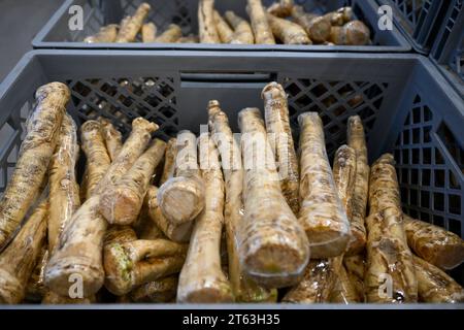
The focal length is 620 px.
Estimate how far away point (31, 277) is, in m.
0.69
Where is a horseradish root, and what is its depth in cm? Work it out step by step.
Pixel: (233, 207)
Opposite edges: (214, 100), (250, 300)
Size in the image = √((250 - 214)² + (300 - 100)²) = 203 px
Physical size ≈ 23.0 cm
Distance = focal length · physical size / size in the image = 620 · 23.0 / 203 = 70.2 cm
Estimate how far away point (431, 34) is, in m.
0.83
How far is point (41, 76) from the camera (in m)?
0.86
